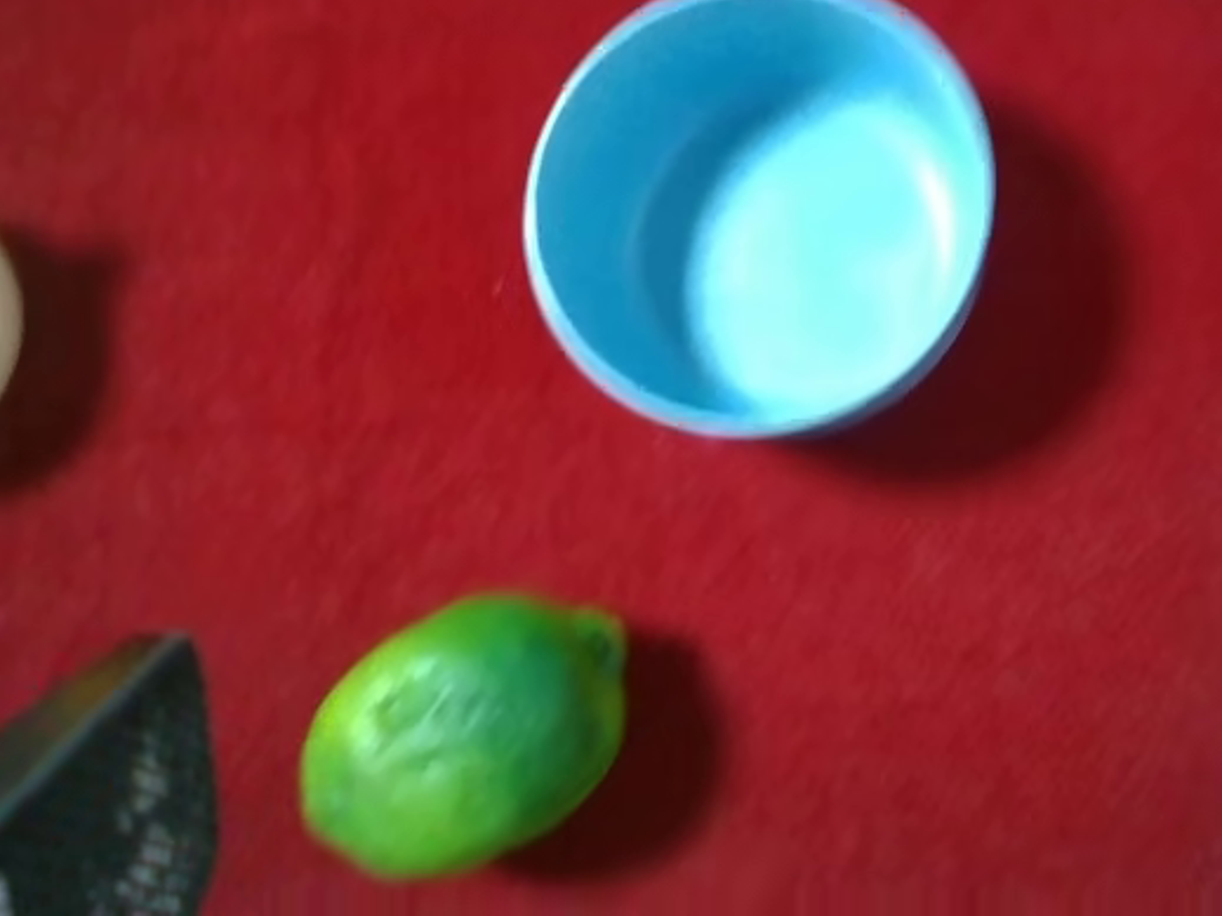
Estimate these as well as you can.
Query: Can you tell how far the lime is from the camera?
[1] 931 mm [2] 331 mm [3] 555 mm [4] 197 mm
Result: [2]
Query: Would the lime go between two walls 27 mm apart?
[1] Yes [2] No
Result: [2]
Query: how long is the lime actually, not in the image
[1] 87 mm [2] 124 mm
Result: [1]
